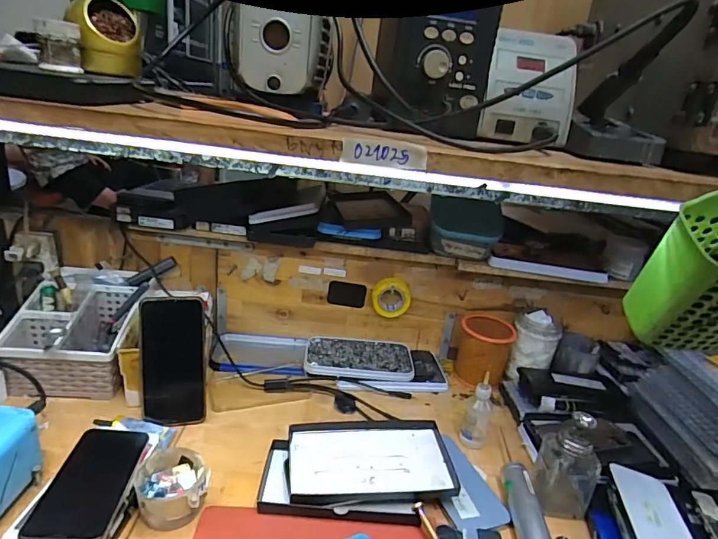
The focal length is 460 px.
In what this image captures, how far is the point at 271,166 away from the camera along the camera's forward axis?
0.445 meters

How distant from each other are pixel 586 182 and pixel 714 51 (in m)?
0.190

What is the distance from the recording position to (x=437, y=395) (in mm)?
745

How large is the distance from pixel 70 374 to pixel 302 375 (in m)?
0.316

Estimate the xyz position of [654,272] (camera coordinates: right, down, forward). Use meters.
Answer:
(0.264, 0.002, 0.413)

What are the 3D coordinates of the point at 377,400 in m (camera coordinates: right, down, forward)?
(0.029, 0.200, 0.705)

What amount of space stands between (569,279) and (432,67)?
1.357 ft

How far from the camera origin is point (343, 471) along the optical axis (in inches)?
21.12

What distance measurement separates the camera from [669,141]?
0.476 meters

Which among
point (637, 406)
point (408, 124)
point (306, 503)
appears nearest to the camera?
point (408, 124)

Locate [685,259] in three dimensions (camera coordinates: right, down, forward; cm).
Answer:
(26.7, -0.8, 37.7)

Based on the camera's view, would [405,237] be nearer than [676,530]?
No

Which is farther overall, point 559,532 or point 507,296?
point 507,296

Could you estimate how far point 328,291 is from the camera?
802 millimetres

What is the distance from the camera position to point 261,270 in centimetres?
78.1

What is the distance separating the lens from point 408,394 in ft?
2.409

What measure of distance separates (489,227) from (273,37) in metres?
0.405

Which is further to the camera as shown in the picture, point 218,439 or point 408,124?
point 218,439

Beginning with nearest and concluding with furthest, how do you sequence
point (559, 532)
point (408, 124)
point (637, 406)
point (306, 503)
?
point (408, 124) < point (306, 503) < point (559, 532) < point (637, 406)

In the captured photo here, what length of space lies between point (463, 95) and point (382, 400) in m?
0.448

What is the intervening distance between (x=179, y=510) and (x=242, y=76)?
446 mm

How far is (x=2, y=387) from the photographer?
610 millimetres

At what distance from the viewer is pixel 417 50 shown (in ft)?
1.597
